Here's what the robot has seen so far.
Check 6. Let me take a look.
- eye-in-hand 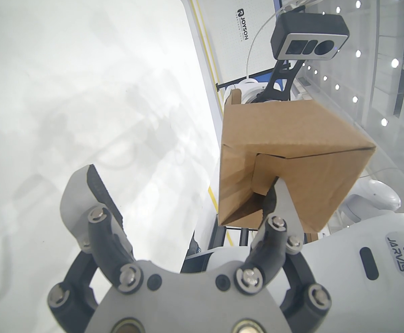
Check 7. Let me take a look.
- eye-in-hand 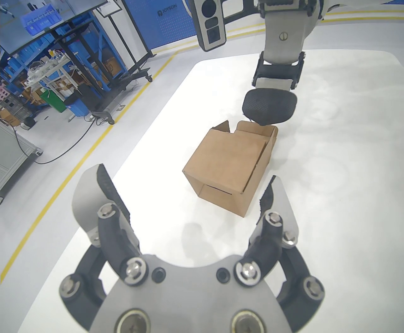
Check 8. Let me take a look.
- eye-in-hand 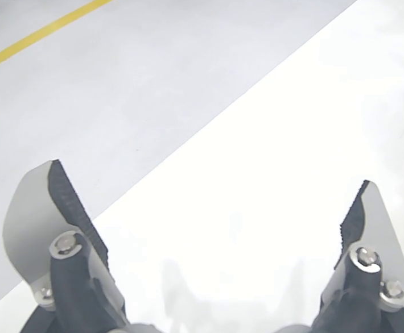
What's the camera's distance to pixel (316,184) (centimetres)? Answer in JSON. {"result_cm": 29.5}
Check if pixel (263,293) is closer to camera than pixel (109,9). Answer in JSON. {"result": true}
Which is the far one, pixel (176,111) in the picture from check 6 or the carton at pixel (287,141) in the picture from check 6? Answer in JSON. {"result": "pixel (176,111) in the picture from check 6"}
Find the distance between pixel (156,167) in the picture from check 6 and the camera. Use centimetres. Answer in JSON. {"result_cm": 33.3}
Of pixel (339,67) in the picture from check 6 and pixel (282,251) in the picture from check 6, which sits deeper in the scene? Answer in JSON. {"result": "pixel (339,67) in the picture from check 6"}
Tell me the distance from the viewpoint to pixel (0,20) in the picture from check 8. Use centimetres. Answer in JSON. {"result_cm": 167.9}
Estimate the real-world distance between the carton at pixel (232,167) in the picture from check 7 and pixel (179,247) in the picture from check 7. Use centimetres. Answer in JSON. {"result_cm": 14.0}
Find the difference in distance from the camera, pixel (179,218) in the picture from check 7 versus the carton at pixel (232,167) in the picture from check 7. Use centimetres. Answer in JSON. {"result_cm": 6.5}
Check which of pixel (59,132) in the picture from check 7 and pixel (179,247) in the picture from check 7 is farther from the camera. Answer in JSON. {"result": "pixel (59,132) in the picture from check 7"}
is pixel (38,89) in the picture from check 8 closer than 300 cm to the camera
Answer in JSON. {"result": true}
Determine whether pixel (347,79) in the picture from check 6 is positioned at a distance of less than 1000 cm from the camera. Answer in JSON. {"result": true}
